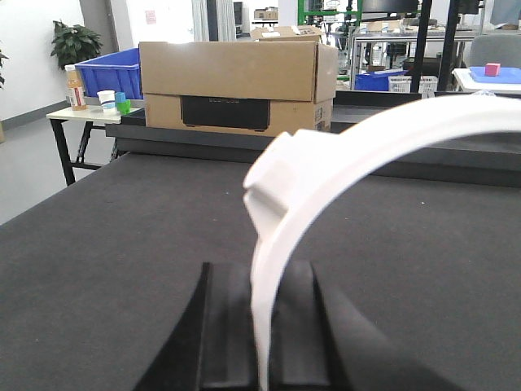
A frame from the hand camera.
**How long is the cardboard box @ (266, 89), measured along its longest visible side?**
1.6 feet

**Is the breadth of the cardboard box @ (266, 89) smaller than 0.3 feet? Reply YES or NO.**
NO

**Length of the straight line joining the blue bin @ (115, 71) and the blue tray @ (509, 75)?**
5.7 feet

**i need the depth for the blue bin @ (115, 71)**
5.4 feet

